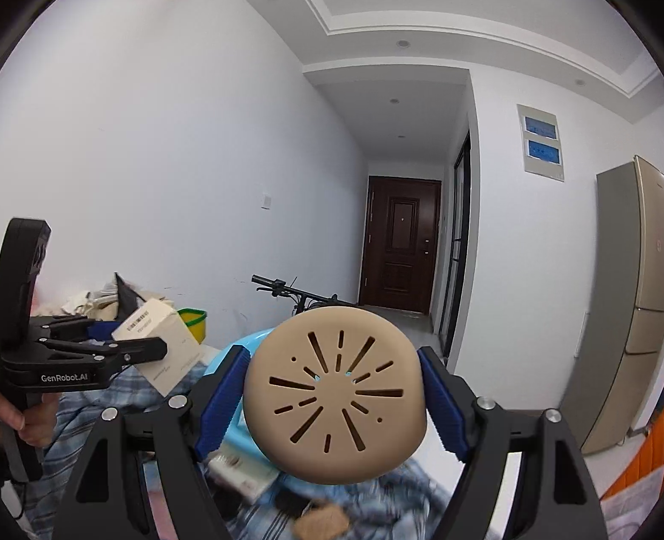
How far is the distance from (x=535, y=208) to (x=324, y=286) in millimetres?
2106

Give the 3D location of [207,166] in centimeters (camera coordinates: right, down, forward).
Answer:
(-55.3, -46.4, 100.4)

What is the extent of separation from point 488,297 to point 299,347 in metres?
1.589

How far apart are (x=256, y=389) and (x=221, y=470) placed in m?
0.255

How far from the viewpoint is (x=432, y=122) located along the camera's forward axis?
93.28 inches

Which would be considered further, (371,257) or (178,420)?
(371,257)

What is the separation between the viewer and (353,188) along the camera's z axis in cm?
334.5

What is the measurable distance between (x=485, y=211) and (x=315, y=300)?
111.5 cm

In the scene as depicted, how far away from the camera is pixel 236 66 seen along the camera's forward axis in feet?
3.186

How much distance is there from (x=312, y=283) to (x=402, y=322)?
1887 mm

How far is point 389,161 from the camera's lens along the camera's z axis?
4.042 metres

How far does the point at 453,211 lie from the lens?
9.799ft

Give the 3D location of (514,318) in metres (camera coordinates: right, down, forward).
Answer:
(1.134, 0.287, 1.314)

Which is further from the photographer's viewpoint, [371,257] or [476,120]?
[371,257]

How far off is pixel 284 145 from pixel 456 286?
2.030 meters

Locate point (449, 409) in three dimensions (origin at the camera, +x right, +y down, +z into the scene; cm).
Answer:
(4.0, 4.6, 7.2)

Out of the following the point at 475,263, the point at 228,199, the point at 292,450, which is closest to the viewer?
the point at 292,450

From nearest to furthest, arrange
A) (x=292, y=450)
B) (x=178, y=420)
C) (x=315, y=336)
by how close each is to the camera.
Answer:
(x=178, y=420) < (x=292, y=450) < (x=315, y=336)

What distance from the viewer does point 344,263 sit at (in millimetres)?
3357

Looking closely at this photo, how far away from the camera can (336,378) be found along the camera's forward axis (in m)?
0.099

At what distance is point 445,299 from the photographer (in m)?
3.104

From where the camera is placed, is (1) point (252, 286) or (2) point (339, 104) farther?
(2) point (339, 104)

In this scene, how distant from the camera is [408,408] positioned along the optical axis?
87 mm
